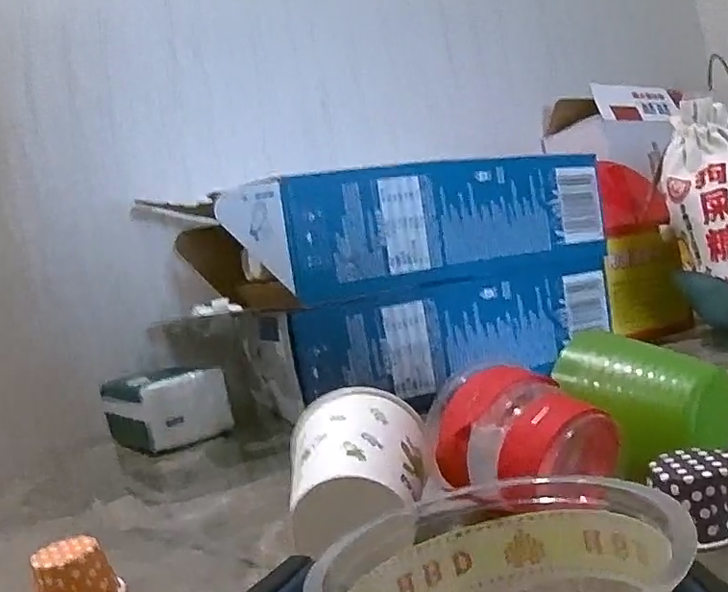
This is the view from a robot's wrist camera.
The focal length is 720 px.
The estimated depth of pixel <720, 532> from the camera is 245 mm.
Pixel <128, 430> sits 661 mm from the camera.
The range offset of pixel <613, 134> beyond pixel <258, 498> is 422 mm.
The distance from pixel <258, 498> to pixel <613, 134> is 657 mm.
